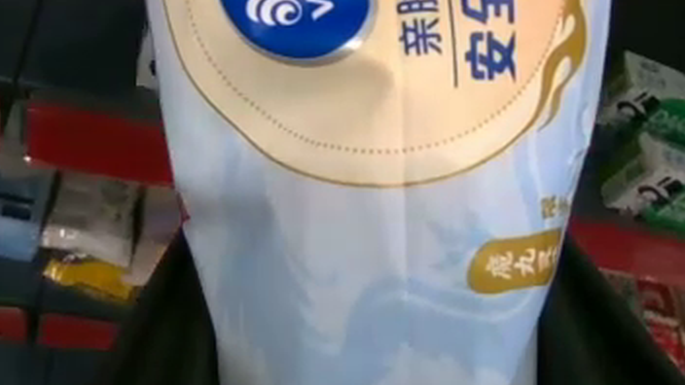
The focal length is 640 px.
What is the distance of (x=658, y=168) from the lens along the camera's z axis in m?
0.459

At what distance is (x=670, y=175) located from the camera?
46.4 cm

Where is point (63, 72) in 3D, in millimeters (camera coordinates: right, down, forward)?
(-166, -71, 375)

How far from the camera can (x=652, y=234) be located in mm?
505

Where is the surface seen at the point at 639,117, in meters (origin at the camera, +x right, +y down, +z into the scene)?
(0.236, -0.059, 0.524)

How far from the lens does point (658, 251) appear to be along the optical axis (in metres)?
0.515

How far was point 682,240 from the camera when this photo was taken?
516 millimetres

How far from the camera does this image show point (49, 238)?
710 mm

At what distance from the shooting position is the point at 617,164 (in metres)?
0.492

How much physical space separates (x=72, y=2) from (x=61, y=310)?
0.435 metres

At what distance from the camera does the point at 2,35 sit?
0.371 meters

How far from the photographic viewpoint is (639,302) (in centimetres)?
100.4

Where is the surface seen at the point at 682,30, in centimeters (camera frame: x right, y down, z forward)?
(34.0, -16.2, 66.5)

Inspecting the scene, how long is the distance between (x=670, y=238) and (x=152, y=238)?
537mm

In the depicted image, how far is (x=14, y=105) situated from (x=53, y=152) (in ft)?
0.111
